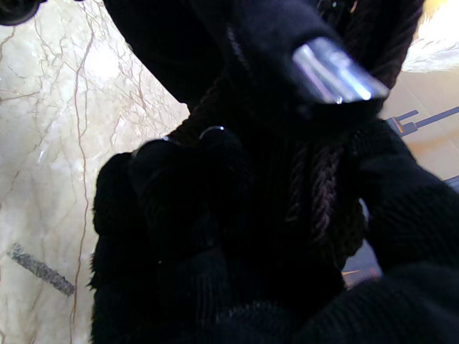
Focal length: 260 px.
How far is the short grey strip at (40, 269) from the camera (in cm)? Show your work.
Real span ≈ 5.1 cm
Endpoints: (11, 248), (74, 293)
Apparent span = √((74 - 11)² + (293 - 248)²) = 77 px
Distance from the camera = focal length · real span / apparent span = 260 · 5.1 / 77 = 17.2 cm
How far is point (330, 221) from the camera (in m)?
0.09
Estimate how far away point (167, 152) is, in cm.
7.7
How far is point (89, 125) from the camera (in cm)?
25.1
